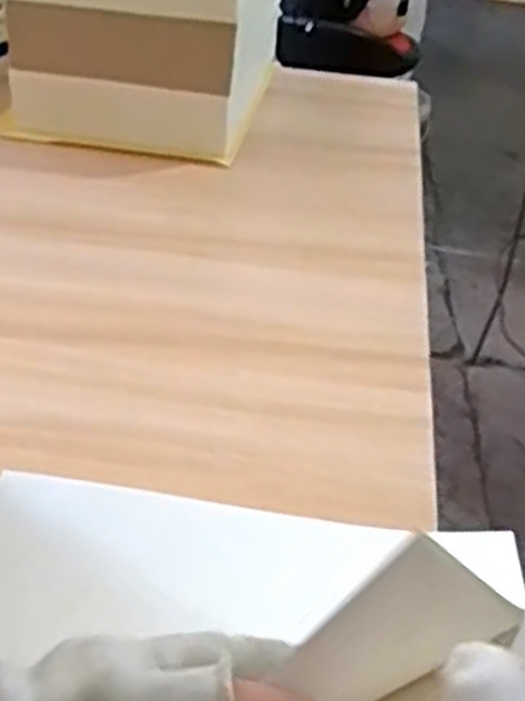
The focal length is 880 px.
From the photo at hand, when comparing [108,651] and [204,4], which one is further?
[204,4]

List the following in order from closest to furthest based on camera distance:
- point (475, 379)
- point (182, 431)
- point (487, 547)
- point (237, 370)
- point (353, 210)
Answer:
point (487, 547) → point (182, 431) → point (237, 370) → point (353, 210) → point (475, 379)

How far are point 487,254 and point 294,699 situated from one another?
8.431 ft

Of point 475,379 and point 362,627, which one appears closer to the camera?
point 362,627

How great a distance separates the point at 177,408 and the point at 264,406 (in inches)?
2.77

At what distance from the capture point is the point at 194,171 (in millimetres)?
1043

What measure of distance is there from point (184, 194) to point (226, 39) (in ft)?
0.568

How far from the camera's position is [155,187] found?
1012 millimetres

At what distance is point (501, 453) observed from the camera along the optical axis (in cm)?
189.7

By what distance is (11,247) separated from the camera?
88.9 cm

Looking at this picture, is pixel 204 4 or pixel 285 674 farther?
pixel 204 4

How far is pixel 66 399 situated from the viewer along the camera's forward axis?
0.687m

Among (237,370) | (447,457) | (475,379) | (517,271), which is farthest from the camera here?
(517,271)

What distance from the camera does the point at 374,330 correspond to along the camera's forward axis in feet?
2.626

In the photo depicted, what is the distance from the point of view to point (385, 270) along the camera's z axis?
880 millimetres

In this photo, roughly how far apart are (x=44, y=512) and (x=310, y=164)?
28.24 inches

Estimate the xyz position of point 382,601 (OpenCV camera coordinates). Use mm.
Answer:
(40, 83, 287)

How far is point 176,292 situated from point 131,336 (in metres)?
0.082

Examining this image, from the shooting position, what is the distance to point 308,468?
64.4 cm

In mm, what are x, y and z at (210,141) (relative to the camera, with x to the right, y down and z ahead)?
(-61, -240, 1051)

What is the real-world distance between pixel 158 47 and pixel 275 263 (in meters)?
0.311

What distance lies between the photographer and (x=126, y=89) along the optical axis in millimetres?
1053

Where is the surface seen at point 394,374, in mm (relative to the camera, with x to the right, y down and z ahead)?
(110, 21, 747)
